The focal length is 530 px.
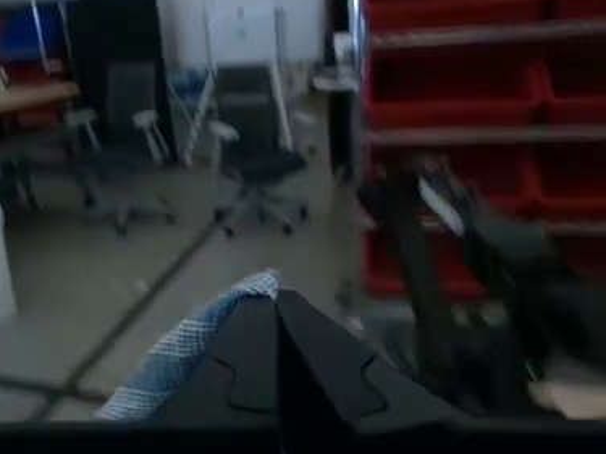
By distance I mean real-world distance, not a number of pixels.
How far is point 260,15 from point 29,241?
267.4cm

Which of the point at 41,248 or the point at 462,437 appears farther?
the point at 41,248

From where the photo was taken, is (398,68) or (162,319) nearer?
(398,68)

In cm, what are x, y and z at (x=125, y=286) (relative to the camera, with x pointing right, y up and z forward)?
(-96.7, -32.5, 274.5)

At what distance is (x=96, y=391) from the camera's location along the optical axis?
1.966 meters

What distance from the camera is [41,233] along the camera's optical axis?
3.459 metres

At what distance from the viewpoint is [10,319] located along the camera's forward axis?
8.020ft

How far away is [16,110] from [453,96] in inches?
114.19

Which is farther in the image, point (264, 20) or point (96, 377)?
point (264, 20)

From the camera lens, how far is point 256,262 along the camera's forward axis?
2.992 metres

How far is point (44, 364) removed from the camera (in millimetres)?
2122

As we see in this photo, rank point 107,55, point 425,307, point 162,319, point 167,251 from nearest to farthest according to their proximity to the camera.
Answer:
point 425,307 → point 162,319 → point 167,251 → point 107,55

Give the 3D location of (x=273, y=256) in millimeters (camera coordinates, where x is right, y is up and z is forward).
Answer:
(-179, -168, 3057)

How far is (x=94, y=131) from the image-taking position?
3678mm

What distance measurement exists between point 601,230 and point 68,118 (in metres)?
3.239

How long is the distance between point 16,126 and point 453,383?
12.272 ft

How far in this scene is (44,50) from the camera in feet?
13.102

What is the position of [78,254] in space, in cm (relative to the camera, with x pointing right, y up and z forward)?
(-140.9, -17.2, 312.8)

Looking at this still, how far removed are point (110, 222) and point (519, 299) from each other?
3.447 m

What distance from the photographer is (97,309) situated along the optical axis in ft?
8.270

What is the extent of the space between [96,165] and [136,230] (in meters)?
0.536

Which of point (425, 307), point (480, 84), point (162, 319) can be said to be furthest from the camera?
point (162, 319)

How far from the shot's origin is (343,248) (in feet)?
10.295
